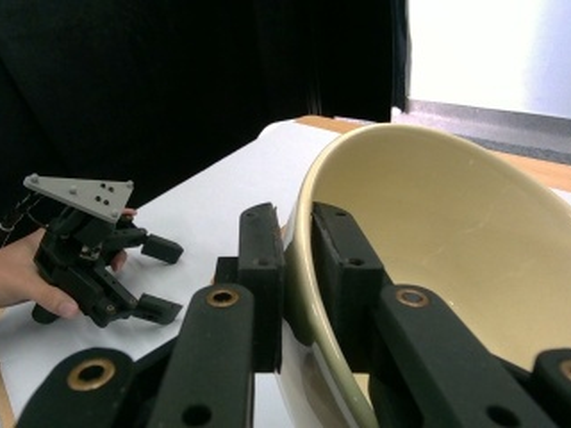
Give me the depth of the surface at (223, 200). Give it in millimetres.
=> approx. 504 millimetres
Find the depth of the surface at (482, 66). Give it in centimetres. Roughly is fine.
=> approx. 168 centimetres
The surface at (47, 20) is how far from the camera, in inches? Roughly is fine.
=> approx. 39 inches
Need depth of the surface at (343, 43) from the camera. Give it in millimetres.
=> approx. 1440 millimetres
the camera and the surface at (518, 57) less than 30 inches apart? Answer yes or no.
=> no
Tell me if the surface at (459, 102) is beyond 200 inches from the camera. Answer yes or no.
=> no
